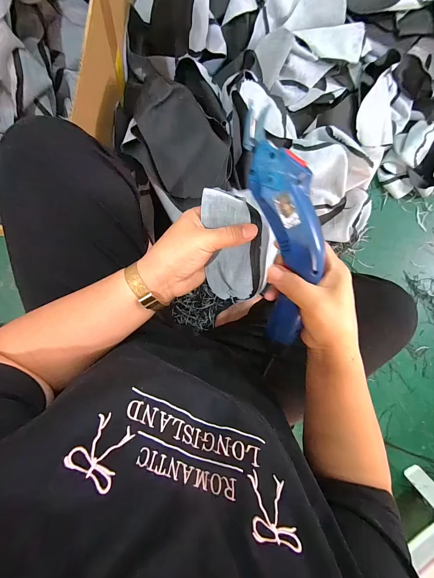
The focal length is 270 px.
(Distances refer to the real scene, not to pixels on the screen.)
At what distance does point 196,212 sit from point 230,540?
274 mm

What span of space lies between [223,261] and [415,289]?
82.6 centimetres

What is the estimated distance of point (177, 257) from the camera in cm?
26.6

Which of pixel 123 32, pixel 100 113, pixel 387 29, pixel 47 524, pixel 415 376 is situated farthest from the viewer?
pixel 415 376

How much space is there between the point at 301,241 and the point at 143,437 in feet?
0.694

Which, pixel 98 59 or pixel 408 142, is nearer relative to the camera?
pixel 98 59

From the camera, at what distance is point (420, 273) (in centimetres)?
85.1

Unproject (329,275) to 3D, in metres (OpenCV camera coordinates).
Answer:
(0.111, -0.013, 0.265)

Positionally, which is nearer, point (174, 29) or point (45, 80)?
point (45, 80)

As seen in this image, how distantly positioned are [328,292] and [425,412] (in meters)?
0.945

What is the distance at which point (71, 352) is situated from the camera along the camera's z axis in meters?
0.269

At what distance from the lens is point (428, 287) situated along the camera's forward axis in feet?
2.801

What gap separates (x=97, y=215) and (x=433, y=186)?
0.938m

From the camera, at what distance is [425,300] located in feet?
2.815

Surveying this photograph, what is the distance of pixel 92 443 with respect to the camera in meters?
0.185

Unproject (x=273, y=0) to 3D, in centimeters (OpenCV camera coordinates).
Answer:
(12.5, -63.4, 59.1)

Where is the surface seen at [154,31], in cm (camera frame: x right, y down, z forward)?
(-15.5, -63.6, 66.3)

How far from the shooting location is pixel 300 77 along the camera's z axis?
60.0 cm

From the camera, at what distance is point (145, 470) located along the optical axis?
0.651 ft

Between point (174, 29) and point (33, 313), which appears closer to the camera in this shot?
point (33, 313)

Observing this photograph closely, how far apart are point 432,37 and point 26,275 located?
3.499ft

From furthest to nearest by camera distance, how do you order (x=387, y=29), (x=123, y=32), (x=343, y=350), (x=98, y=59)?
(x=387, y=29) > (x=123, y=32) > (x=98, y=59) > (x=343, y=350)

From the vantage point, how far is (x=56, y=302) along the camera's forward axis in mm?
288
